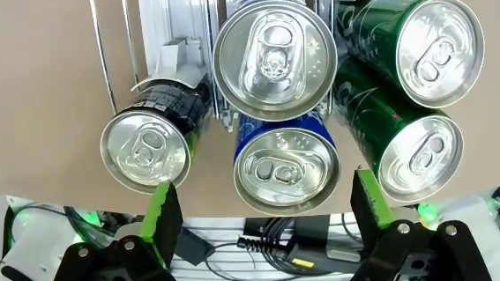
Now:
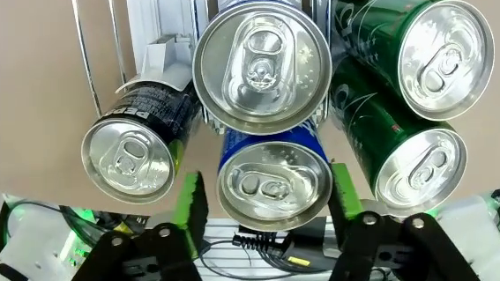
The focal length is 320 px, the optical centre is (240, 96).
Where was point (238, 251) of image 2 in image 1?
[242, 254]
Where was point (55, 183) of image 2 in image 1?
[64, 184]
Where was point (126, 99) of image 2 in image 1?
[143, 95]
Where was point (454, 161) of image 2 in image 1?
[451, 147]
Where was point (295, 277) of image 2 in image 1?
[299, 279]
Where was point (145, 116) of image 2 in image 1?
[163, 109]
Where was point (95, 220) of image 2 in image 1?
[101, 224]
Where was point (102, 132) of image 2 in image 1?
[121, 125]
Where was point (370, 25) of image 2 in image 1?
[370, 24]
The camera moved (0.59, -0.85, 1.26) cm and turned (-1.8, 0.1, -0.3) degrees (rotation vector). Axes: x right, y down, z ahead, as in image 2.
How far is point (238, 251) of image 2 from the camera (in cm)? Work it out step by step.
Same point in image 1: (242, 254)
Lens distortion: too large to triangulate
Depth ≈ 54.7 cm
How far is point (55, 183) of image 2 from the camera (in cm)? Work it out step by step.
Same point in image 1: (64, 184)
Lens distortion: too large to triangulate
Depth ≈ 32.7 cm
